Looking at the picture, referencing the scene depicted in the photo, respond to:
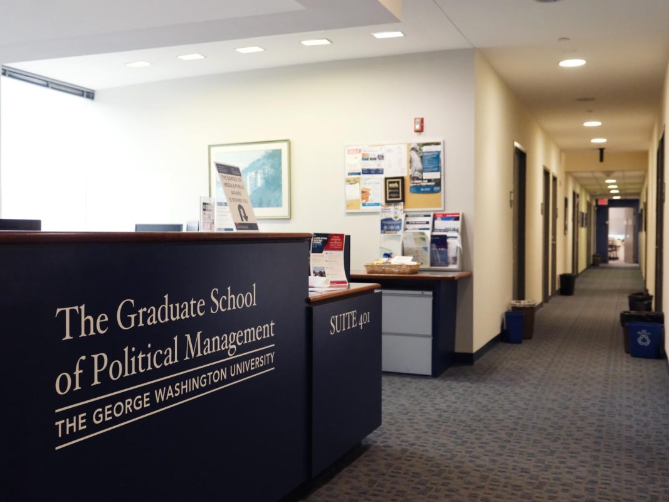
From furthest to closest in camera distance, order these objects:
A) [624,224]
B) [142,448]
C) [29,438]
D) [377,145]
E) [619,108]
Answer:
[624,224] → [619,108] → [377,145] → [142,448] → [29,438]

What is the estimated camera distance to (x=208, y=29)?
458 cm

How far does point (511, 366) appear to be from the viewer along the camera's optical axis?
6.01 meters

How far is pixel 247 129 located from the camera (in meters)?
6.64

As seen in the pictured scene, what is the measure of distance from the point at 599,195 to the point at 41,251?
91.0 ft

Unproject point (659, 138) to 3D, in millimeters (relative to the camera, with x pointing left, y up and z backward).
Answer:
(-3531, 1214, -7459)

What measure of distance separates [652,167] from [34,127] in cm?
834

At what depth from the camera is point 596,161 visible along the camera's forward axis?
14.4m

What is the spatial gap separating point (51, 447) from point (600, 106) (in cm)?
833

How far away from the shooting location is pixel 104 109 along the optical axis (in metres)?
7.40

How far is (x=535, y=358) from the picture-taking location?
638 centimetres

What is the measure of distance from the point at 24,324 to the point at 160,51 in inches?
184

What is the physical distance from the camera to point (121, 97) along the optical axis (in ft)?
23.9

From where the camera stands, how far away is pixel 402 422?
4.24 meters

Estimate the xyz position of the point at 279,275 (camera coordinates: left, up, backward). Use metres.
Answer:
(0.23, -0.10, -2.84)

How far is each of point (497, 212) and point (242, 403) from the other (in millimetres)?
5014

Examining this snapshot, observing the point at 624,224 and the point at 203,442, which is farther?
the point at 624,224

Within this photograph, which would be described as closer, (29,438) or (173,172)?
(29,438)

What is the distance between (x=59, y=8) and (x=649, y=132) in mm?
9103

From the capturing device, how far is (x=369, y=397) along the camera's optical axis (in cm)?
377

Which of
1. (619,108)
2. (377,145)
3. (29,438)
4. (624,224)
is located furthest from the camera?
(624,224)

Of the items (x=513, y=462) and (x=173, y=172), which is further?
(x=173, y=172)

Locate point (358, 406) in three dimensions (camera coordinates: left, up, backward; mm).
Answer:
(-129, -820, -3624)
